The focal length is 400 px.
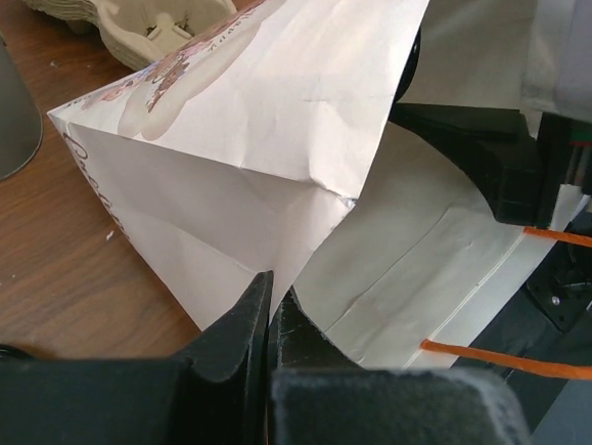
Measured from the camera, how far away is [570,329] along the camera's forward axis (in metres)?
0.429

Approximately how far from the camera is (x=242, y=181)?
12.7 cm

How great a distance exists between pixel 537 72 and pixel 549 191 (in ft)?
0.222

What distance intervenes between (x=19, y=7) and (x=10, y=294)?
0.271m

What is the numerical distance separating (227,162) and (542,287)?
1.430 feet

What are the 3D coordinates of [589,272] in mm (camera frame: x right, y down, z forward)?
(325, 55, 437)

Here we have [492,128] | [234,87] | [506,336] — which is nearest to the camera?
[234,87]

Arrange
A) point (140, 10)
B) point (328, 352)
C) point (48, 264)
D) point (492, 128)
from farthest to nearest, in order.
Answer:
point (140, 10) → point (48, 264) → point (492, 128) → point (328, 352)

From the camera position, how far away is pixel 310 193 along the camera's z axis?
106mm

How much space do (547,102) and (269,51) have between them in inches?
3.09

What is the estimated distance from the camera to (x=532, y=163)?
13.9 centimetres

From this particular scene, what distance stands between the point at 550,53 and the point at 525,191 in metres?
0.071

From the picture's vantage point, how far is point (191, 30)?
379 millimetres

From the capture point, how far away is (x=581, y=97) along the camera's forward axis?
0.244 ft

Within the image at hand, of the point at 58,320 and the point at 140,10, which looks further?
the point at 140,10

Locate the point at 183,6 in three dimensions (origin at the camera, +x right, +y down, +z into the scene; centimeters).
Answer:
(-10.5, -20.1, 36.6)

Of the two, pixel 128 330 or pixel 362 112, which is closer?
pixel 362 112

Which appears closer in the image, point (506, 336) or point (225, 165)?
point (225, 165)

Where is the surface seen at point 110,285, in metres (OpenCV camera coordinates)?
(-0.148, 0.051, 0.318)

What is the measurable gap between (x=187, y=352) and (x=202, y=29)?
0.365 meters

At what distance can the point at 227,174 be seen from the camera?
130mm

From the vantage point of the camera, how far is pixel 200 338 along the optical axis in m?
0.089

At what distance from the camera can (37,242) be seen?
312 mm
